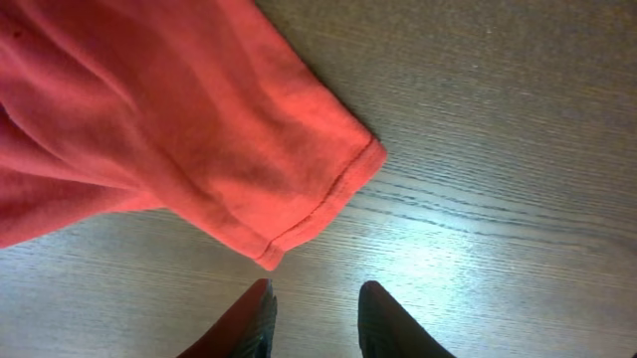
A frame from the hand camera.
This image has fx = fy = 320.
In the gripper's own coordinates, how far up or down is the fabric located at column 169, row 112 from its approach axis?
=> The gripper should go 3.1 cm up.
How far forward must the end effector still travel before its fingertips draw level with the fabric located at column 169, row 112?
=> That'd be 10.0 cm.
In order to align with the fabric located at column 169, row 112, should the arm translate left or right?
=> Left, as far as I can tell.
